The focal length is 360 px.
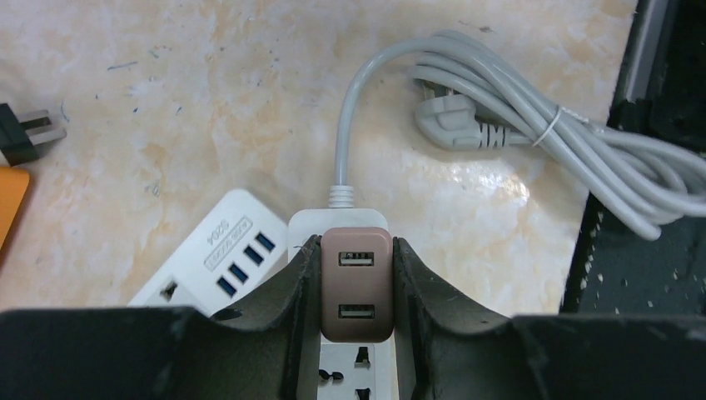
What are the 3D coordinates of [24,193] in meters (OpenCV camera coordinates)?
(-0.240, -0.005, 0.256)

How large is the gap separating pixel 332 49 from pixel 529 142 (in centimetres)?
14.1

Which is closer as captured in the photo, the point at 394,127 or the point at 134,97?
the point at 394,127

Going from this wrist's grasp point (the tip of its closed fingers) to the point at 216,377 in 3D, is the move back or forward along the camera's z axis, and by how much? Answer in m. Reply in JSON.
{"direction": "back", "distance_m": 0.110}

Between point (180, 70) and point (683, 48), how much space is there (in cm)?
32.3

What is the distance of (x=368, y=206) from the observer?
22.4 centimetres

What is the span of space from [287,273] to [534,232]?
0.532 ft

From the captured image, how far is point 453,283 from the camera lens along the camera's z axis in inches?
8.29

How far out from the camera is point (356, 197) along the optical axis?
0.226 metres

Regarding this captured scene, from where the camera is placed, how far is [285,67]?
24.7 centimetres

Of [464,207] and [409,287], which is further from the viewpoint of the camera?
[464,207]

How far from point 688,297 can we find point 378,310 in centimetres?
18.4

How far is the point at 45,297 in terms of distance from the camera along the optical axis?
0.241m

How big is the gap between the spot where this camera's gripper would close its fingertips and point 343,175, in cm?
5.8

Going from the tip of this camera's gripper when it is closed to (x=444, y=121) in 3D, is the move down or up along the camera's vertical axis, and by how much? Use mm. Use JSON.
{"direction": "up", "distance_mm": 63}

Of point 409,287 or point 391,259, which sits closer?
point 409,287

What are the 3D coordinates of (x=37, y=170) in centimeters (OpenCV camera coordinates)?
(-23.4, -2.2, 25.9)

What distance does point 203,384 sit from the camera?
0.117ft

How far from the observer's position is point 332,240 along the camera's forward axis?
12.6 cm

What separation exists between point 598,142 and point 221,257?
0.207 metres

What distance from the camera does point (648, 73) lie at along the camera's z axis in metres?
0.214

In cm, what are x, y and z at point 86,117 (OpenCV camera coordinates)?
(-20.0, -6.1, 26.1)

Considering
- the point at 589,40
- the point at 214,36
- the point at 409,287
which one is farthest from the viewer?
the point at 214,36

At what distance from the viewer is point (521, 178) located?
0.707 feet

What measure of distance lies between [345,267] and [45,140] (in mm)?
261

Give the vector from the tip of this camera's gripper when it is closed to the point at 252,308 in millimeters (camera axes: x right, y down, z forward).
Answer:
(-23, 4, -72)

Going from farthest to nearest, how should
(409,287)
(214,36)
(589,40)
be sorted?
(214,36) > (589,40) > (409,287)
